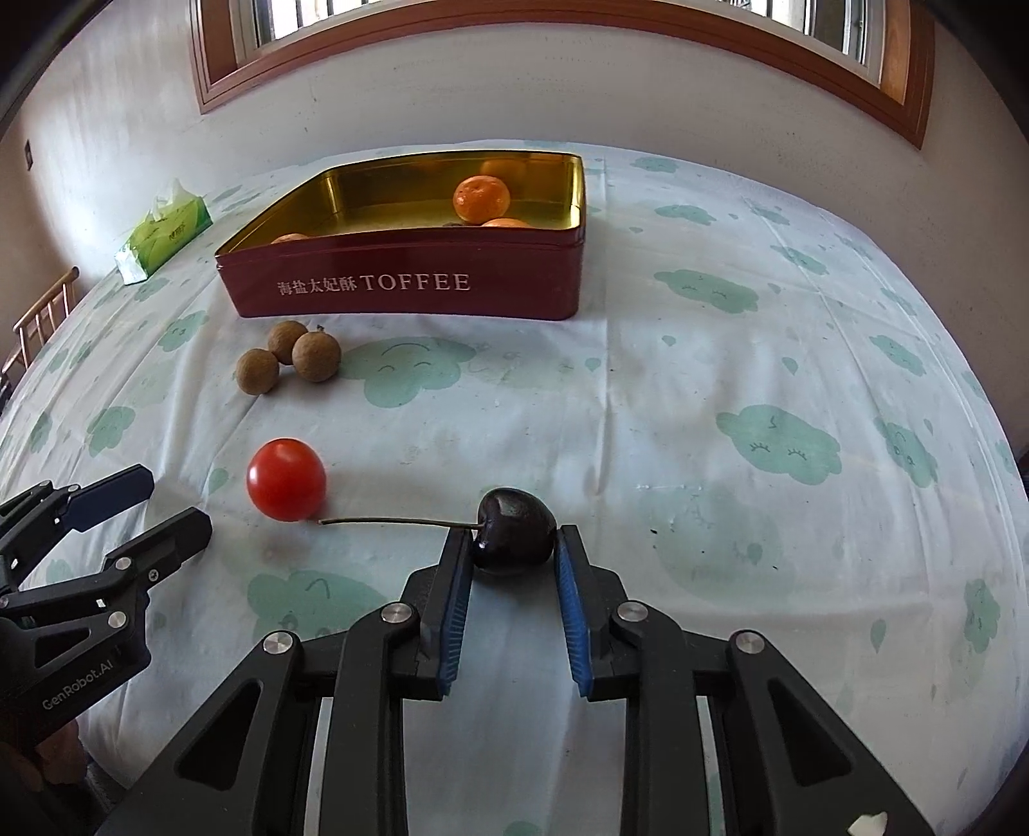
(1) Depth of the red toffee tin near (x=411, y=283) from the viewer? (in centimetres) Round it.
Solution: 19 cm.
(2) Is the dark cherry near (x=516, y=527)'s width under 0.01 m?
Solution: No.
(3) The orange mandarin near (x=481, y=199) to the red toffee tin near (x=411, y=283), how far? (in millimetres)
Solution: 115 mm.
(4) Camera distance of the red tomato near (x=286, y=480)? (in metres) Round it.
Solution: 0.12 m.
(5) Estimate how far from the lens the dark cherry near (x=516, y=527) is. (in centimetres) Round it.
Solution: 11 cm.
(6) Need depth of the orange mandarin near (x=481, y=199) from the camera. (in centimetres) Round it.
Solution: 25 cm.
